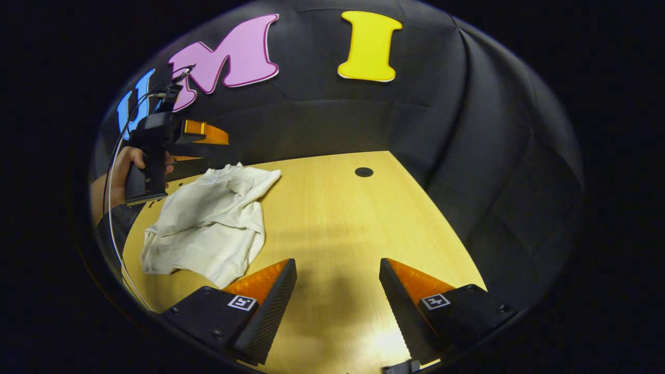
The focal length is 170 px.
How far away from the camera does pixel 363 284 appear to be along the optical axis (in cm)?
22.9

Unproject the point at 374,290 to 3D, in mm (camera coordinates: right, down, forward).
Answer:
(66, 180, 219)

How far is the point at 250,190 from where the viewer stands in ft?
1.342

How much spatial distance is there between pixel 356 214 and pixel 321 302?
0.721 feet

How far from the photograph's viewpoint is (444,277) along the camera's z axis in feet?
0.693

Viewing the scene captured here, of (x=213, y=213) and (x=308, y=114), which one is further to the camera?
(x=308, y=114)

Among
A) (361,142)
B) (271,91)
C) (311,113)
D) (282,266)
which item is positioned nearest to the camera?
(282,266)

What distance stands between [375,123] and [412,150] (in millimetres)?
206

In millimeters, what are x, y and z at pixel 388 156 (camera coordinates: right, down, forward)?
(207, -148, 589)

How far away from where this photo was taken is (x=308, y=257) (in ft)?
0.922

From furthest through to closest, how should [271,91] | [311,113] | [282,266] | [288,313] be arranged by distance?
[311,113] → [271,91] → [288,313] → [282,266]

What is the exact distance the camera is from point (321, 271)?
10.04 inches

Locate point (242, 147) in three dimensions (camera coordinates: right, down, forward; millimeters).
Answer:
(-319, -173, 502)

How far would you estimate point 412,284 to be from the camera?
8.8 centimetres

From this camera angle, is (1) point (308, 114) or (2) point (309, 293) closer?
(2) point (309, 293)

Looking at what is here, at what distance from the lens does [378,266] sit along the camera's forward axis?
25.5cm

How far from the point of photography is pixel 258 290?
8.5 cm

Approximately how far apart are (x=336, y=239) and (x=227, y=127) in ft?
1.611

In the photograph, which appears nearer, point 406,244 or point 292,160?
point 406,244

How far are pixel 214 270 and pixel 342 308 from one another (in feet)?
0.814

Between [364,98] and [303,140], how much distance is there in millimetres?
254

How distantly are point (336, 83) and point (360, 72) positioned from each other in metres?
0.081

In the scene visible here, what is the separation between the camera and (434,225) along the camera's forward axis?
1.032 ft
